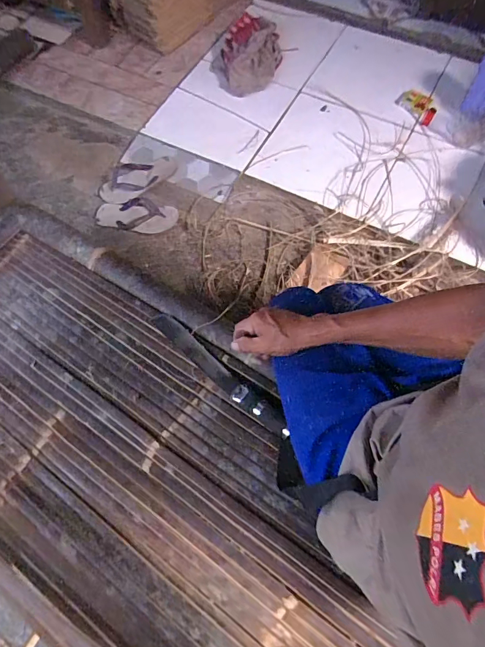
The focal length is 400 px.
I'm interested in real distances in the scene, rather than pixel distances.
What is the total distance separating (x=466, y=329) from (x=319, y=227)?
73.2 cm

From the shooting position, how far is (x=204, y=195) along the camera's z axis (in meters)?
1.242

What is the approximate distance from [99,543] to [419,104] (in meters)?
1.447

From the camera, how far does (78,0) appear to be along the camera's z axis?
53.78 inches

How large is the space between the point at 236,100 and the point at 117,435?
3.883 ft

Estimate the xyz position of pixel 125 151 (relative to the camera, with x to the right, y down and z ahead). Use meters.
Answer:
(-0.384, -0.568, 1.308)

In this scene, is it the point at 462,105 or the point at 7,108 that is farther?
the point at 7,108

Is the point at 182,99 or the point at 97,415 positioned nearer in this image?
the point at 97,415

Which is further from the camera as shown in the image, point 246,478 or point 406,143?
point 406,143

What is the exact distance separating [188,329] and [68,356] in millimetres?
222

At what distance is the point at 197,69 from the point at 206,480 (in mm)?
1372

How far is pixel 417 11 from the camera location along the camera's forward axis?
4.657 feet

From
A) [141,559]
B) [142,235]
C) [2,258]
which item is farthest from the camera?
[142,235]

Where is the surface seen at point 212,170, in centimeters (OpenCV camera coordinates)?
(-9.4, -48.4, 125.3)

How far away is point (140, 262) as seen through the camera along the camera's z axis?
1165 mm

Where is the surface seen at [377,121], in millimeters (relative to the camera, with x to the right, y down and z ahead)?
(428, -642, 1259)

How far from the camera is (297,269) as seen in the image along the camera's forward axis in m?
1.102

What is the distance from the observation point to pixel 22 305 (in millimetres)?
775

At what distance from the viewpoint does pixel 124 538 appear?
0.600 metres

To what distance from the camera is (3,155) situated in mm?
1313

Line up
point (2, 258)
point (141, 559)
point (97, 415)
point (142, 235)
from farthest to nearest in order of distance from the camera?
point (142, 235)
point (2, 258)
point (97, 415)
point (141, 559)

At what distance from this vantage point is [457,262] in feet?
3.485

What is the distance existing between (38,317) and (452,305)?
70.4cm
